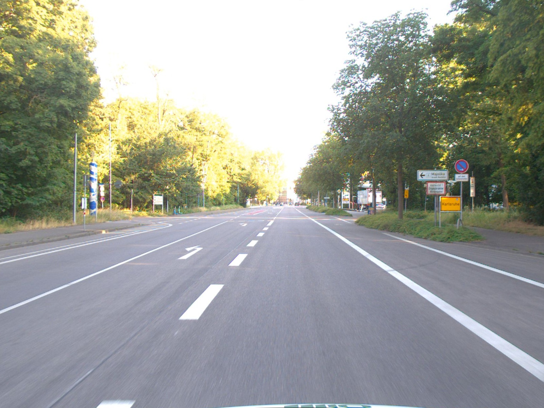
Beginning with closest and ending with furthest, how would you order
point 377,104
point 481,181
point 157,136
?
point 377,104 → point 481,181 → point 157,136

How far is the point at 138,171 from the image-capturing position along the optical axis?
68860 mm

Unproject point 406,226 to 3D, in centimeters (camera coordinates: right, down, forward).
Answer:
(707, 113, 2856)

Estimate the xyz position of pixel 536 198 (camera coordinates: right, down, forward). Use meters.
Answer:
(14.94, -0.28, 30.34)

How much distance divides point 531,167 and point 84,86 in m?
26.2

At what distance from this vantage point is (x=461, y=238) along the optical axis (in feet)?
74.6

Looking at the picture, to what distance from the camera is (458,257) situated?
1672 centimetres

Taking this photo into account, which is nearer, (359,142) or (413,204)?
(359,142)

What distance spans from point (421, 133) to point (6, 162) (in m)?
24.9

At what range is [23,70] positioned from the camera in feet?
109

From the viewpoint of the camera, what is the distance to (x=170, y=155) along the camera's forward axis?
6744 cm

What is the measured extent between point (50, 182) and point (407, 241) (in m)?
23.4

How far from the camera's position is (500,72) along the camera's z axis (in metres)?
21.8

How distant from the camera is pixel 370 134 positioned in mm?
28449

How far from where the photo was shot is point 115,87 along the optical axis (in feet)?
255

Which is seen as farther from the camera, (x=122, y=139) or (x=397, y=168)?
(x=122, y=139)

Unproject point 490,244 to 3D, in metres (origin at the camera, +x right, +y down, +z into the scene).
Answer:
(8.46, 1.50, 20.91)

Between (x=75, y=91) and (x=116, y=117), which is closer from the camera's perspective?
(x=75, y=91)

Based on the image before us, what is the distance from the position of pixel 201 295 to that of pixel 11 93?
26501 millimetres

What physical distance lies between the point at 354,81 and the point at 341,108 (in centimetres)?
280

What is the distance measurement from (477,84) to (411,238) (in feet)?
32.1

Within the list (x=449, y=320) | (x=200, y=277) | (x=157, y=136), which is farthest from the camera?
(x=157, y=136)

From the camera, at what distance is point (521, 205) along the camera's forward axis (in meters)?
33.8
